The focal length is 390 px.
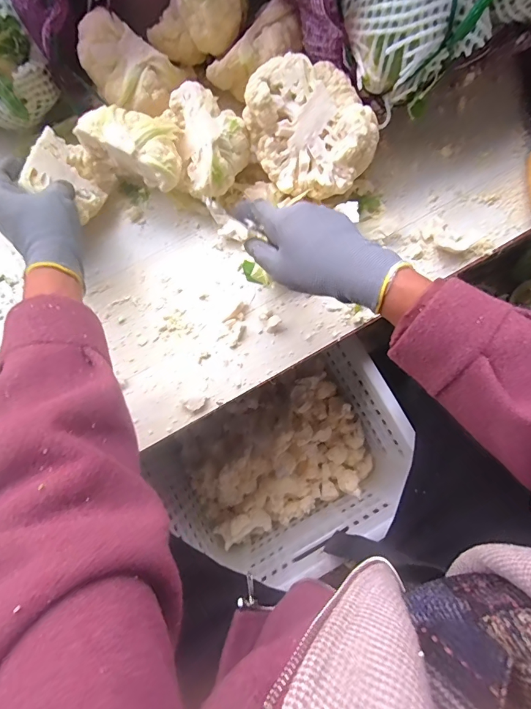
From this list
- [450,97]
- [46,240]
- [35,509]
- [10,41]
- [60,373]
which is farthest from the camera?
[450,97]

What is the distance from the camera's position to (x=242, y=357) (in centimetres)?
46.6

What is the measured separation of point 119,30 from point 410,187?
38.1cm

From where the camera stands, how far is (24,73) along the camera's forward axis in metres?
0.44

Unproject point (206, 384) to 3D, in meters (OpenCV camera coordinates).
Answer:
(-0.069, 0.035, 0.460)

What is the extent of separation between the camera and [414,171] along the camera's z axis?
1.653ft

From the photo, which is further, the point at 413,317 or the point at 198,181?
the point at 198,181

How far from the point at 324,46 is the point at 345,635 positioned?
542 millimetres

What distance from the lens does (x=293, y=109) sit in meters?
0.43

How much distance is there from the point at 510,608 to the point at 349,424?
483 millimetres

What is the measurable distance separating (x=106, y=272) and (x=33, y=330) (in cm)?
20.7

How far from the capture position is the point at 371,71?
16.88 inches

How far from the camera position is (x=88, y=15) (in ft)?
1.43

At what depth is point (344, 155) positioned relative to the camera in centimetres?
43.0

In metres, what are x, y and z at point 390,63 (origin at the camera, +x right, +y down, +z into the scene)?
(0.132, -0.308, 0.418)

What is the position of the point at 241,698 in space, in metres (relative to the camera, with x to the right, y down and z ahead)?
(-0.010, 0.148, 0.170)

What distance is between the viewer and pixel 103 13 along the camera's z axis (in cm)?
43.4

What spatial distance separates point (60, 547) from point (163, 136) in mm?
412

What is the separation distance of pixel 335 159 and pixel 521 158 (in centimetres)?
26.7

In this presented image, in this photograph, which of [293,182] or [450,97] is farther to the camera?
[450,97]

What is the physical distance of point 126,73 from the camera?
0.45 meters

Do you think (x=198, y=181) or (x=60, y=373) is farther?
(x=198, y=181)

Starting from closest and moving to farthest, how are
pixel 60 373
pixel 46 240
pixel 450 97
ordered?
pixel 60 373
pixel 46 240
pixel 450 97
